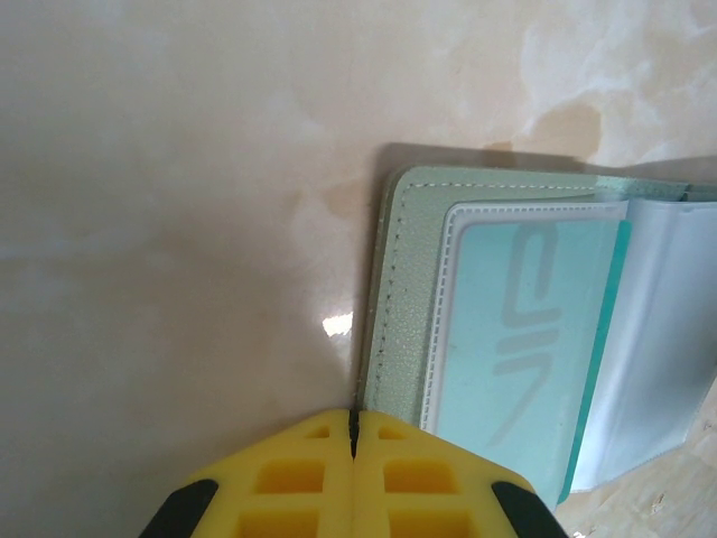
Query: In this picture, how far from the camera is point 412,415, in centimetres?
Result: 9.6 centimetres.
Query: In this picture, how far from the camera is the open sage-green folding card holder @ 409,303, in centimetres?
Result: 8.7 centimetres.
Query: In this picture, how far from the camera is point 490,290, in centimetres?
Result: 9.6 centimetres.
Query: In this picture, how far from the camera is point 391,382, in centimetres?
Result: 9.1 centimetres.
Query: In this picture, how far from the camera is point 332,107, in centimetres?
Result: 7.1 centimetres.
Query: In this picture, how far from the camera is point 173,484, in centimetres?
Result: 7.8 centimetres.
